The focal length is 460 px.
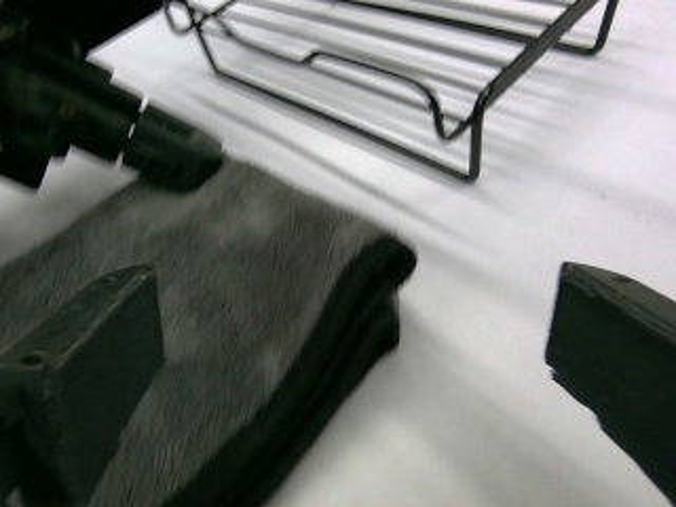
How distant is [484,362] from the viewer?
15.3 cm

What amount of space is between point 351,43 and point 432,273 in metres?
0.19

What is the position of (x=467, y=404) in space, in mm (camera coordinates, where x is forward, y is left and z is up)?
(146, -40, -47)

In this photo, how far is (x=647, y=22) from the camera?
0.810 ft

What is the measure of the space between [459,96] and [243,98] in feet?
0.42

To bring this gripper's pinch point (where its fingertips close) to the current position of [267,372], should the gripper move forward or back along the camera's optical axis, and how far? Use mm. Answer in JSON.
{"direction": "forward", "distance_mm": 32}

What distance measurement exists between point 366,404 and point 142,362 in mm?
88

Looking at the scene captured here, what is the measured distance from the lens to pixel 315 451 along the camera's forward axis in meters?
0.14

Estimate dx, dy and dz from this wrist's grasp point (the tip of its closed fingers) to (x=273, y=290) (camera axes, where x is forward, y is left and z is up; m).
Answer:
(0.050, 0.025, -0.007)

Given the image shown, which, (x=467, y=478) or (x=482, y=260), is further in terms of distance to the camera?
(x=482, y=260)

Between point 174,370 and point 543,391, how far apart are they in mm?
117

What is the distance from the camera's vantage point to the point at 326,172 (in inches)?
8.80

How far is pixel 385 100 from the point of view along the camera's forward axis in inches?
9.84

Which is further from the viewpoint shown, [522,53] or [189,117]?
[189,117]

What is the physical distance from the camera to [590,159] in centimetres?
19.7

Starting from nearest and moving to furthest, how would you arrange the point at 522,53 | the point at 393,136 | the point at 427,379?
1. the point at 427,379
2. the point at 522,53
3. the point at 393,136

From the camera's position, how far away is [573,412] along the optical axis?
139 mm

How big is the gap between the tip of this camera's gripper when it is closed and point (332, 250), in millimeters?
52

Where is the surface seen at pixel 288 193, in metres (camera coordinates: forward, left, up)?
(0.189, 0.021, 0.025)

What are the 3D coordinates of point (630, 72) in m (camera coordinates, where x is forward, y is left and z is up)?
(0.226, -0.139, 0.086)

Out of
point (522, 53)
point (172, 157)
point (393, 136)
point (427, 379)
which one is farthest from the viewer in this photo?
point (393, 136)

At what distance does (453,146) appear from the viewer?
218 millimetres

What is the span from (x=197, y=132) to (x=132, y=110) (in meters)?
0.03

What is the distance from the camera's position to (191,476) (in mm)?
131

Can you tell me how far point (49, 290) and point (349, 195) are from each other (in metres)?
0.13

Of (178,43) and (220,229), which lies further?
(178,43)

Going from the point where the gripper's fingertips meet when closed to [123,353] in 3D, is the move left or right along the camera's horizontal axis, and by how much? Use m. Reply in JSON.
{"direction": "left", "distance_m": 0.038}
